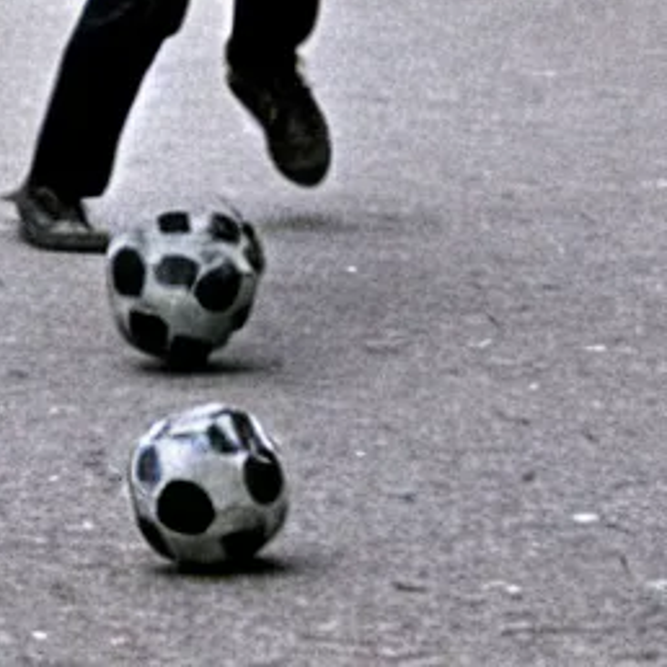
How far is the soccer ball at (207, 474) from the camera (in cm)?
643.1
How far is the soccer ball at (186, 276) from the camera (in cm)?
857.2
